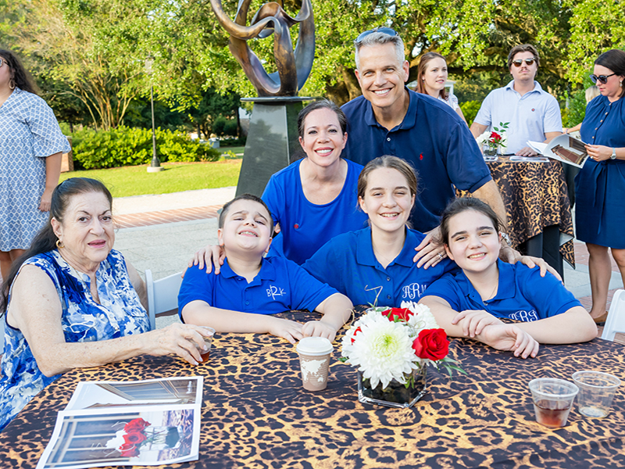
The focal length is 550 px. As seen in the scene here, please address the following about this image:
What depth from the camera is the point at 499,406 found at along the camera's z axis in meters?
1.55

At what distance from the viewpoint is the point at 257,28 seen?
5.66 meters

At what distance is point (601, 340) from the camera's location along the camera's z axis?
2.08 m

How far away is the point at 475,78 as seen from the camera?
21479 mm

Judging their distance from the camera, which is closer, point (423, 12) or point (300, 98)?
point (300, 98)

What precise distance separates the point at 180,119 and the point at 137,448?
2948 cm

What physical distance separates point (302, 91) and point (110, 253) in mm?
16637

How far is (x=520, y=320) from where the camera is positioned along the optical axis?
7.35 ft

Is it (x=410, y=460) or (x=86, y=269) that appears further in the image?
(x=86, y=269)

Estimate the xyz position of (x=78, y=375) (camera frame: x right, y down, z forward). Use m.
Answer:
(-0.76, 0.46, 1.80)

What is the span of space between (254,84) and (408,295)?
181 inches

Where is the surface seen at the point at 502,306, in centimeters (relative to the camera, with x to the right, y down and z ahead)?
(78, 30, 229)

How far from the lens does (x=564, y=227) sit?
16.0 ft

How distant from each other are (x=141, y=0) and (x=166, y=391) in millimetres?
14883

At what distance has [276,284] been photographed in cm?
248

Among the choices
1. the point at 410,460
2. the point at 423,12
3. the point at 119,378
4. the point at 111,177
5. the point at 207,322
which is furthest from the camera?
the point at 111,177

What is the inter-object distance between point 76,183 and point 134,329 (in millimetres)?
667

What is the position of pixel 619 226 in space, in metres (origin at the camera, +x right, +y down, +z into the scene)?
(2.45, -0.07, 4.46)

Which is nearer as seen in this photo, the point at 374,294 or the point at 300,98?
the point at 374,294

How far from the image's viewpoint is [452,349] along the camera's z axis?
1957 mm

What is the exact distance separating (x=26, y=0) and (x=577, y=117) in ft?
64.2

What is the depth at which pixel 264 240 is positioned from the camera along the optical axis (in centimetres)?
245

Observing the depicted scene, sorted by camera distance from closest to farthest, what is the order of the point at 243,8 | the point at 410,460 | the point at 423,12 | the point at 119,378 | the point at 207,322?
the point at 410,460
the point at 119,378
the point at 207,322
the point at 243,8
the point at 423,12
